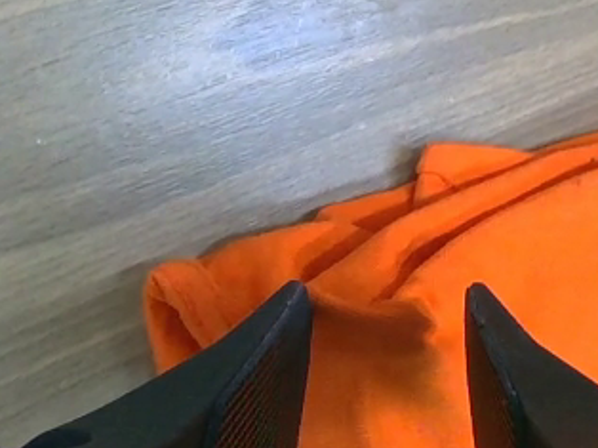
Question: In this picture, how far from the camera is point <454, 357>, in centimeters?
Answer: about 17.6 centimeters

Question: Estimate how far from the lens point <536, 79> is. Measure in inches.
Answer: about 8.8 inches

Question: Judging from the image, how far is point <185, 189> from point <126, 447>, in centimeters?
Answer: about 11.9 centimeters

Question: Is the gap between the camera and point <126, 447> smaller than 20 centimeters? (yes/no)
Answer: yes

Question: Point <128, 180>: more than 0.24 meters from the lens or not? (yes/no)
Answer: no

